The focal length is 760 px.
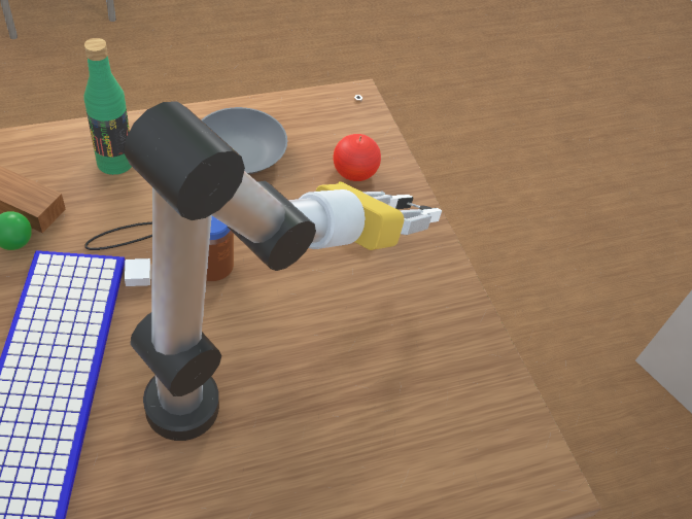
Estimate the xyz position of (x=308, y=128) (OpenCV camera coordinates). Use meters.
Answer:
(-0.066, -0.231, 1.338)

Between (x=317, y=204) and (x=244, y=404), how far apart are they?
28.5cm

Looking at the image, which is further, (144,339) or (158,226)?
(144,339)

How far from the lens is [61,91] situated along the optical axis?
2673 mm

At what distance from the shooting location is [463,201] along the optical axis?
2.555m

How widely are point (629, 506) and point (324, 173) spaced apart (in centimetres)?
126.7

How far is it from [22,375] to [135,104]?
1.878m

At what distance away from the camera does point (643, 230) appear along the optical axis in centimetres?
256.4

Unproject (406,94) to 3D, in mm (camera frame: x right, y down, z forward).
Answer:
(224, -619, 2869)

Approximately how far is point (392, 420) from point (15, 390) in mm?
487

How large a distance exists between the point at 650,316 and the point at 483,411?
4.923 feet

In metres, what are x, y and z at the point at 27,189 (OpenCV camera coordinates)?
(-0.484, -0.106, 1.130)

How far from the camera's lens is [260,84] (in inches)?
110.69

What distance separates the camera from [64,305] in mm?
1038

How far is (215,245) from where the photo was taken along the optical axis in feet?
3.413

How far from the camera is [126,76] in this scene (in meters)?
2.759

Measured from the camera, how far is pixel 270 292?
1109 millimetres

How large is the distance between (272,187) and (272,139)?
1.404 feet

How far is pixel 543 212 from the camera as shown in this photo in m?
2.563
